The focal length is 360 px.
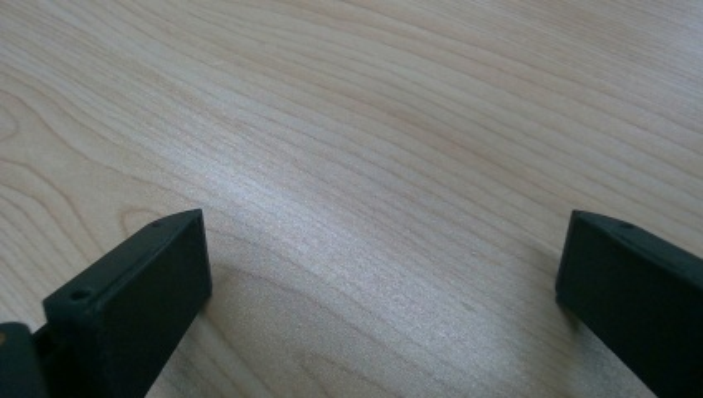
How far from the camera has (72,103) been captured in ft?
0.411

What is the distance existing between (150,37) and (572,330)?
0.569 feet

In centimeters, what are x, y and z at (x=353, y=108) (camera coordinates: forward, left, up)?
(12.4, -0.1, 3.1)

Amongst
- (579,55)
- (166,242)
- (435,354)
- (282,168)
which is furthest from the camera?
(579,55)

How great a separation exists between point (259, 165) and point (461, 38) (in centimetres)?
9.2

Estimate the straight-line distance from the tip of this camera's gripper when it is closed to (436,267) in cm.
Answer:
2.4

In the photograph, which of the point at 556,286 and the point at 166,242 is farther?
the point at 556,286

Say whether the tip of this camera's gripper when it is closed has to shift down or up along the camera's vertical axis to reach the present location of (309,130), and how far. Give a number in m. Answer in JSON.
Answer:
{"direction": "up", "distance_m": 0.029}

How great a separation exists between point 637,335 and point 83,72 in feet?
0.591

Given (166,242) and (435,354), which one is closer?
(166,242)

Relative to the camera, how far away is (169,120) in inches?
4.79

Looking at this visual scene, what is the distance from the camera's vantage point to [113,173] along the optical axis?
11.2 cm

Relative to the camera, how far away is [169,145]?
0.117 meters

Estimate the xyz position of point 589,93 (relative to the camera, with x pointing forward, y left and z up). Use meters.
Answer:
(0.126, -0.084, 0.037)

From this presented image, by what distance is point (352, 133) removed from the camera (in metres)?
0.119

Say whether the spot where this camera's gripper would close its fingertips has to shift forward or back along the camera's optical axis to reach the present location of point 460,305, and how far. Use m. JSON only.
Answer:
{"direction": "back", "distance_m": 0.019}

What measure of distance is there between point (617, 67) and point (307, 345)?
145mm

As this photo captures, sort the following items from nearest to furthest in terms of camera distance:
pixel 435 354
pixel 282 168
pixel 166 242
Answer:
pixel 166 242 < pixel 435 354 < pixel 282 168

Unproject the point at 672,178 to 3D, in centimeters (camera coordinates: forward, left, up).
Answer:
(11.1, -9.9, 0.6)

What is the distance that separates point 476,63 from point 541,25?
3.6 centimetres

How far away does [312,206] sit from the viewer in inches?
4.21

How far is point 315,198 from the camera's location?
10.8 cm

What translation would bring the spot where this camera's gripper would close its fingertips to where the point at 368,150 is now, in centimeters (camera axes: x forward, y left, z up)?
(0.4, 0.3, 2.2)

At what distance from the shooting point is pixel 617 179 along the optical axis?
4.35 inches

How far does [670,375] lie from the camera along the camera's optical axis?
60mm

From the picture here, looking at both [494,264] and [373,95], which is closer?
[494,264]

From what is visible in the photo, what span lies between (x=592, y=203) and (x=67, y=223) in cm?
15.6
